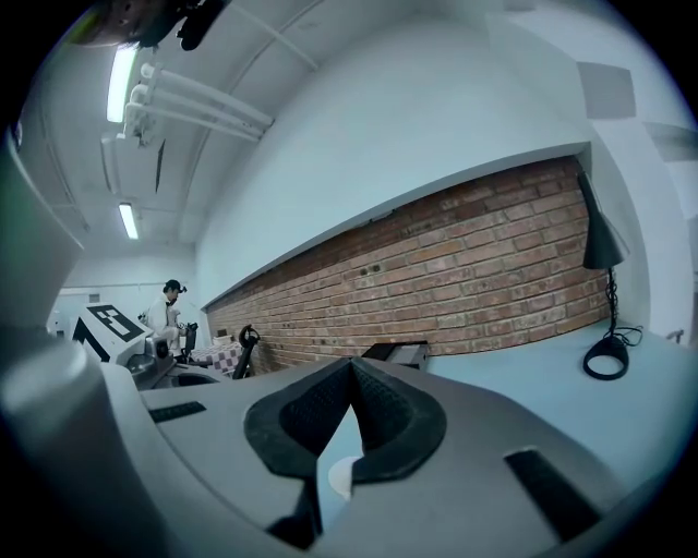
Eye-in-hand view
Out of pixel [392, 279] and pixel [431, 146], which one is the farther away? pixel [392, 279]
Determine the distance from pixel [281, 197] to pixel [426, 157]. ~88.0 cm
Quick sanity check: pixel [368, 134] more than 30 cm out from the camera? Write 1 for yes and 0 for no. 1
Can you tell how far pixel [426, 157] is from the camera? ~49.8 cm
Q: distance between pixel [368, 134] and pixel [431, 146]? ~31.3 cm
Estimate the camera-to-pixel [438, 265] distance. ~62.2 cm
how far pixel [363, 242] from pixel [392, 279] ~23.4 cm
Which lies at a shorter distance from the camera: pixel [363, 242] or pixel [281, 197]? pixel [363, 242]
